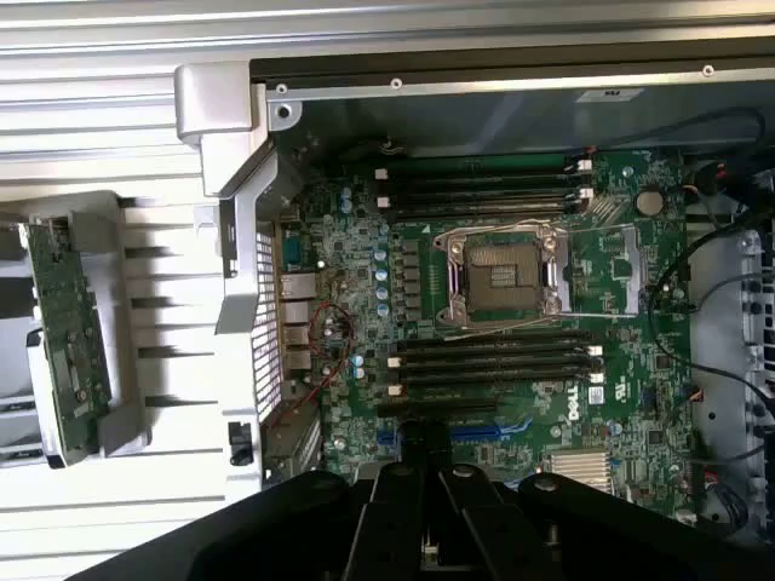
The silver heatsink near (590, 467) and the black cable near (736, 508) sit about 0.114m from each other.
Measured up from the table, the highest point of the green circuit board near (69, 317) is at 0.081m.
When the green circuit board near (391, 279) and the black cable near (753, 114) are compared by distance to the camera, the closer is the black cable.
